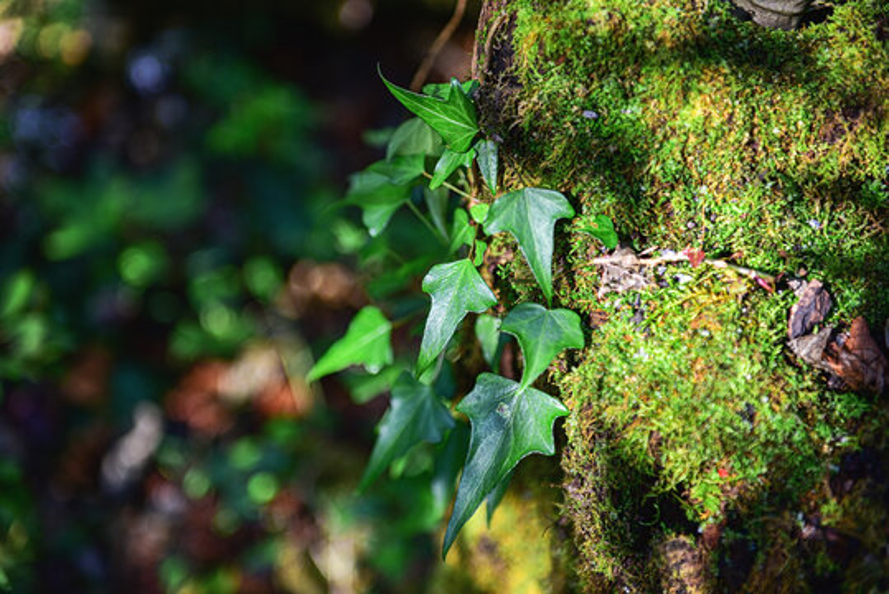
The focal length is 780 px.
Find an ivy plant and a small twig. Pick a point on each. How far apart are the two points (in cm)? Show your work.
Ivy plant: at (457, 296), depth: about 25.8 cm
Small twig: at (682, 259), depth: about 26.2 cm
Gap in the image plane: about 7.7 cm
Depth gap = 26.2 - 25.8 = 0.4 cm
Straight-line distance = sqrt(gap in the image plane^2 + depth gap^2) = sqrt(7.7^2 + 0.4^2) = 7.7 cm
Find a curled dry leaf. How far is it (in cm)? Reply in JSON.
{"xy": [809, 309], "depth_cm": 25.1}
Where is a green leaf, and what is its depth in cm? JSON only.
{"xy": [500, 439], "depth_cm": 25.1}
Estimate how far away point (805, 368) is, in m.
0.251
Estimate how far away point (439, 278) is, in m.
0.264
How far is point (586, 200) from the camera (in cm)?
27.0
